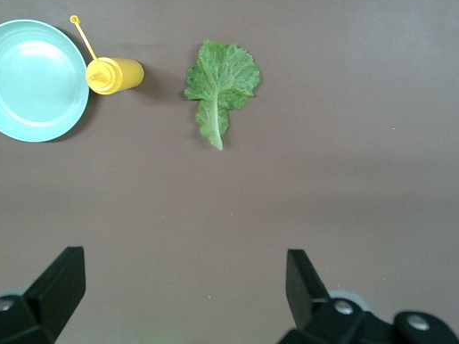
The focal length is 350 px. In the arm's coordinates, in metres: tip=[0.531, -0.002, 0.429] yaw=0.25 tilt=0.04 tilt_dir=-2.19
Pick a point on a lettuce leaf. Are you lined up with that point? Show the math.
Lettuce leaf: at (220, 86)
Spot straight below the gripper: (211, 132)
Gap right in the image: about 0.015 m
Gap up in the image: about 0.074 m
Image right, in the arm's axes = (cos(yaw), sin(yaw)) = (cos(0.25), sin(0.25)) = (0.969, 0.247)
Image up, in the arm's axes = (-sin(yaw), cos(yaw)) = (-0.247, 0.969)
Move = gap right * image right + gap up * image up = 0.015 * (0.969, 0.247) + 0.074 * (-0.247, 0.969) = (-0.004, 0.075) m
Goal = tip + move = (0.531, -0.002) + (-0.004, 0.075) = (0.527, 0.073) m
Distance to move = sqrt((-0.004)^2 + 0.075^2) = 0.075 m
Lined up (within 0.02 m)? 0.075 >= 0.02, so no
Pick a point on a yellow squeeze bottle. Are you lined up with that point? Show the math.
Yellow squeeze bottle: at (117, 75)
Spot straight below the gripper: (211, 132)
Gap right in the image: about -0.116 m
Gap up in the image: about 0.092 m
Image right, in the arm's axes = (cos(yaw), sin(yaw)) = (cos(0.25), sin(0.25)) = (0.969, 0.247)
Image up, in the arm's axes = (-sin(yaw), cos(yaw)) = (-0.247, 0.969)
Move = gap right * image right + gap up * image up = -0.116 * (0.969, 0.247) + 0.092 * (-0.247, 0.969) = (-0.135, 0.060) m
Goal = tip + move = (0.531, -0.002) + (-0.135, 0.060) = (0.396, 0.058) m
Distance to move = sqrt((-0.135)^2 + 0.060^2) = 0.148 m
Lined up (within 0.02 m)? 0.148 >= 0.02, so no
